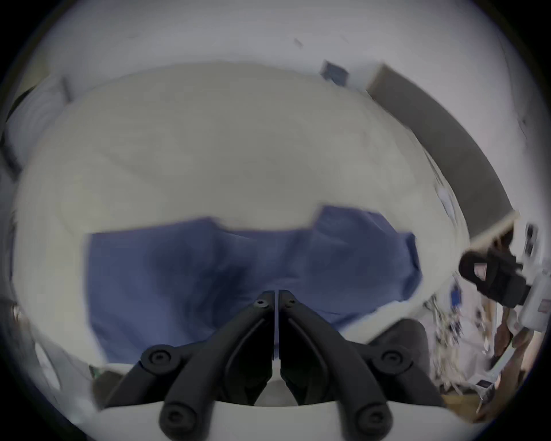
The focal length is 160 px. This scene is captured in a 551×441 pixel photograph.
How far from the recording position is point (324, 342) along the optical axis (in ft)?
0.174

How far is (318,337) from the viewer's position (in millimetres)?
56

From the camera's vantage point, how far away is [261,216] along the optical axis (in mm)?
229

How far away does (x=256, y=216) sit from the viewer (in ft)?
0.746
